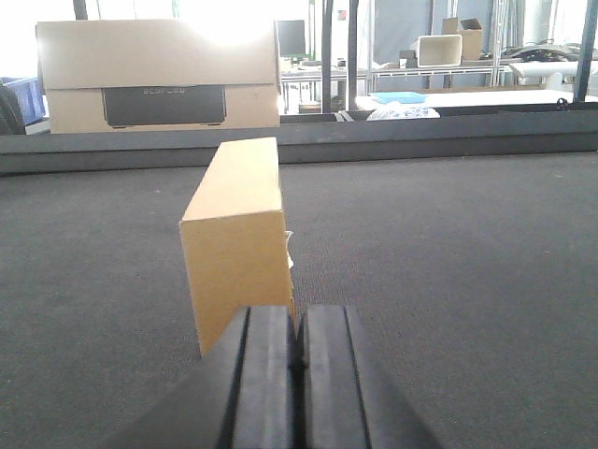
Input: What distance separates the package at (236, 233) from the dark panel at (164, 106)?
Output: roughly 784 mm
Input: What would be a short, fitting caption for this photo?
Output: Gripper facing a box on a dark surface
Input: Next: the package at (236, 233) or the dark panel at (164, 106), which is closer to the camera?
Output: The package is closer to the camera.
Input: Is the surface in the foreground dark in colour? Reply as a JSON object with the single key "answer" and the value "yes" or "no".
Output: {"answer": "yes"}
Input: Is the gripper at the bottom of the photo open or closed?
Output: The gripper looks closed, with its fingers close together.
